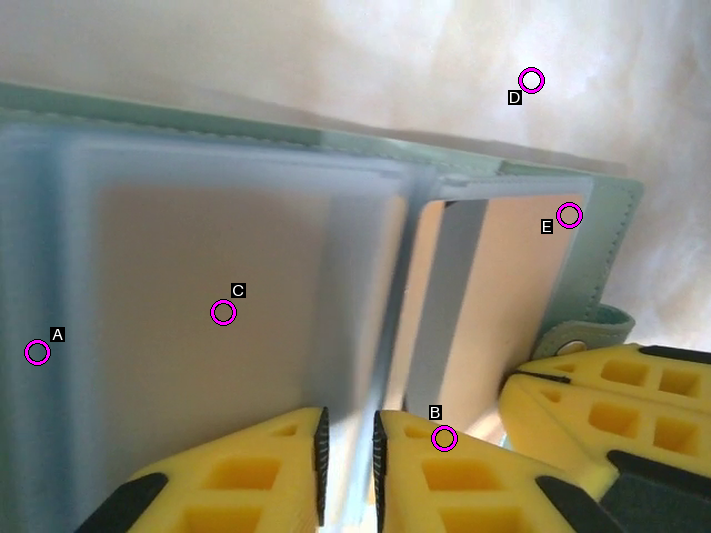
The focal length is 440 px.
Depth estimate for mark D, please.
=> approx. 10.0 cm
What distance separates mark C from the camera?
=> approx. 7.4 cm
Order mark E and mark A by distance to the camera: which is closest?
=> mark A
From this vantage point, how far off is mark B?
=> approx. 7.6 cm
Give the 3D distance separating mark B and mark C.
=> approx. 4.4 cm
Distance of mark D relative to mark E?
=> approx. 3.9 cm
